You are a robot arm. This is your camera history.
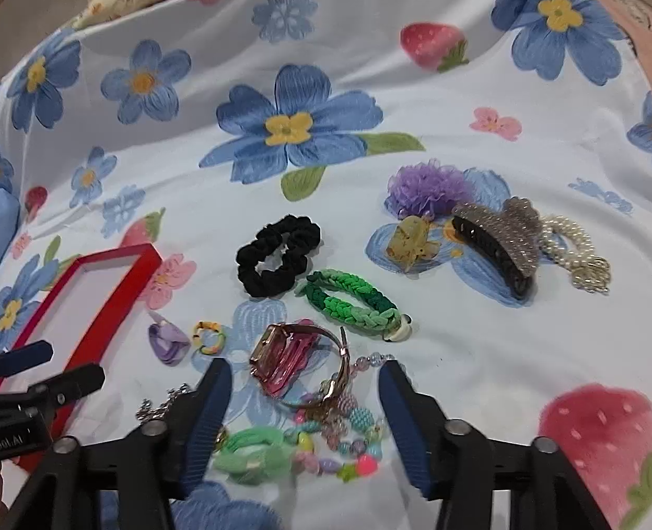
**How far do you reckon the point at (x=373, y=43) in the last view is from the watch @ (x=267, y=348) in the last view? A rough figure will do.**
approximately 503 mm

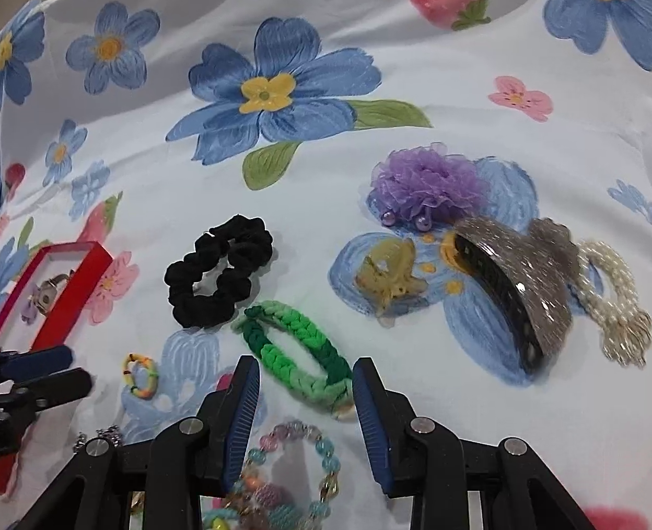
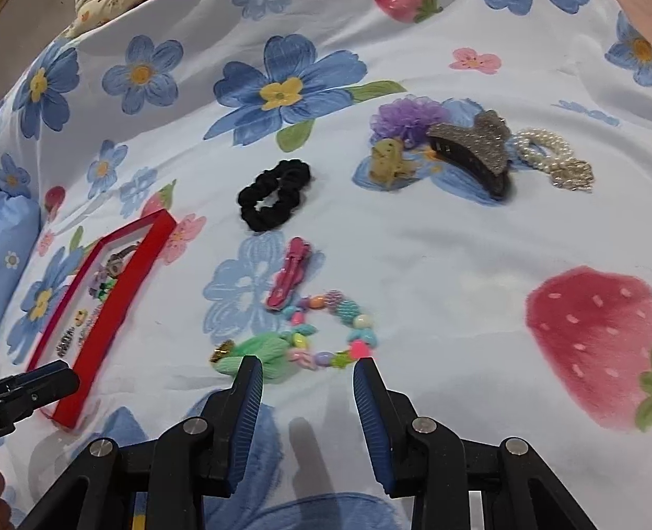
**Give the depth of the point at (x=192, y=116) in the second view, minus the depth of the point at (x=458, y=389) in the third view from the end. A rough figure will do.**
213 mm

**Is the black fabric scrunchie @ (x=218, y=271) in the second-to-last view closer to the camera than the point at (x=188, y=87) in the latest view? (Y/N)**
Y

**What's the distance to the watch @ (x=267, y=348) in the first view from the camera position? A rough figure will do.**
approximately 210 mm

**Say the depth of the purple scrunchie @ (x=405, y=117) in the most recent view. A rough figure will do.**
approximately 286 mm

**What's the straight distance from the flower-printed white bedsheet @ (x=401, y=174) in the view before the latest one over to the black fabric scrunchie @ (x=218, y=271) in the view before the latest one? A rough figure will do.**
approximately 141 mm

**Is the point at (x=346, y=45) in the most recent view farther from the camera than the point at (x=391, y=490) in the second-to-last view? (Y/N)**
Y

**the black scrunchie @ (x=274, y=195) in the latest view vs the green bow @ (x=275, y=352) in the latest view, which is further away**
the black scrunchie

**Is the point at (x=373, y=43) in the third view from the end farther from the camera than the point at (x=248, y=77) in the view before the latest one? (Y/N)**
Y

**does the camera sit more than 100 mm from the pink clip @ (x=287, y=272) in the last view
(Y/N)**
Y

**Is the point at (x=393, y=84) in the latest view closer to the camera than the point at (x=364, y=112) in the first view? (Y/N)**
Y

